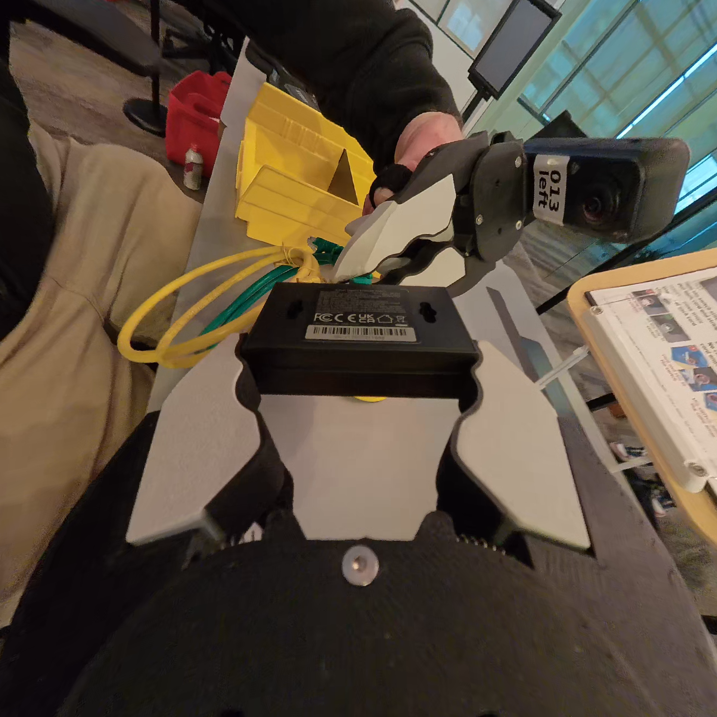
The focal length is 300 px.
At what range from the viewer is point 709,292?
361 millimetres

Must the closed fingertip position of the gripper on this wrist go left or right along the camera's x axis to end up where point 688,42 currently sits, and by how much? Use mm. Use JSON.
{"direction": "right", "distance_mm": 4228}

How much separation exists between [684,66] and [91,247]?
7073mm

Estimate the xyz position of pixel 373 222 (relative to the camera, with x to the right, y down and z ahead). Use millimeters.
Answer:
(8, -76, 169)

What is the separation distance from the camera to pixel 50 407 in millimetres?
229

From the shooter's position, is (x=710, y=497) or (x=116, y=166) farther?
(x=116, y=166)

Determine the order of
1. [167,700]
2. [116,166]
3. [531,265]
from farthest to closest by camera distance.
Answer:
[531,265] > [116,166] > [167,700]

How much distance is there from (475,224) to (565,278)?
4.375 meters

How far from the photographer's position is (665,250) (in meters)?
4.919

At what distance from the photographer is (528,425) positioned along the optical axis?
81 millimetres

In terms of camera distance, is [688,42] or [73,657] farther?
[688,42]

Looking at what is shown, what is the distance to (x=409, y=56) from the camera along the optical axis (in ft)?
0.742

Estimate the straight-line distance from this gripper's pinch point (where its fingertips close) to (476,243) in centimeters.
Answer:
11.9

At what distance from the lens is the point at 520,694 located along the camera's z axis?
1.48 inches

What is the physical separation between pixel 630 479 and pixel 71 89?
3406mm

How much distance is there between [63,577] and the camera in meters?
0.050

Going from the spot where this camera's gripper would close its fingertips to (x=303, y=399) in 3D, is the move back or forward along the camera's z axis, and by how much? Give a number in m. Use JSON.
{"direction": "forward", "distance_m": 0.169}

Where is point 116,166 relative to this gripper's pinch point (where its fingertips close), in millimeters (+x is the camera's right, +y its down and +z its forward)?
(-260, -195, 179)

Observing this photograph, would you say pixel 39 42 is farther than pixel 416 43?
Yes

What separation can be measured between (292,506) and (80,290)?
27.1cm

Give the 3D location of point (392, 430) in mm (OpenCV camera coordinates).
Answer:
(39, 84, 349)

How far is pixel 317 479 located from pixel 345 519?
1.72 inches

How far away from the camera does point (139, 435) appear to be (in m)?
0.076

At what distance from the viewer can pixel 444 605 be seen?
45 mm

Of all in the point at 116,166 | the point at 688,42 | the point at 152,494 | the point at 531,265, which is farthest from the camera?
the point at 688,42

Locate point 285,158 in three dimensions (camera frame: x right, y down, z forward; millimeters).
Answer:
(-119, -324, 487)

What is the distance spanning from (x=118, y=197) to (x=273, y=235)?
16.0 centimetres
